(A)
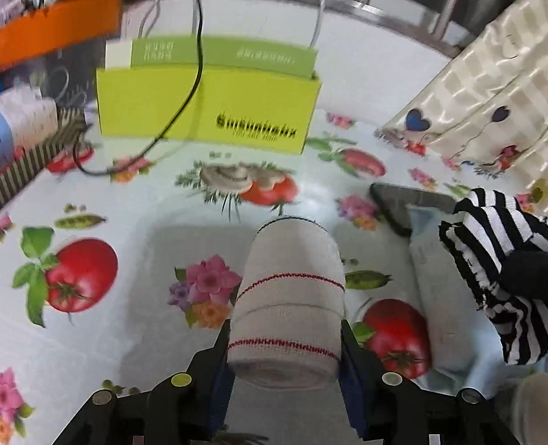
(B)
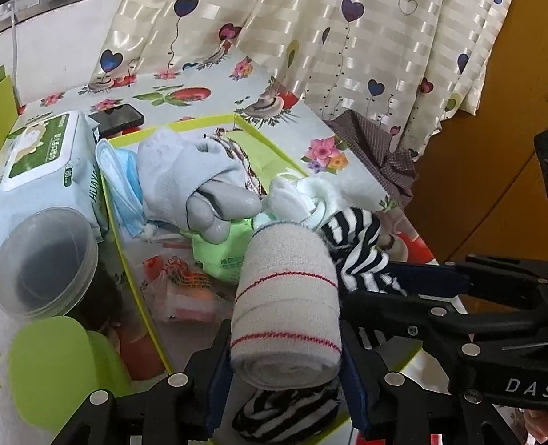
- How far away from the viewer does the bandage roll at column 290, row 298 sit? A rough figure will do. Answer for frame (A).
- 9 centimetres
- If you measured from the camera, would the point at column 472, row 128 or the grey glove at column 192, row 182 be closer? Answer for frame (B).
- The grey glove at column 192, row 182
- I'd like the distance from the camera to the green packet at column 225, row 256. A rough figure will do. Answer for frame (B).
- 17 centimetres
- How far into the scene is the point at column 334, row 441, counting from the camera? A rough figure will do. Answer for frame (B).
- 12 centimetres
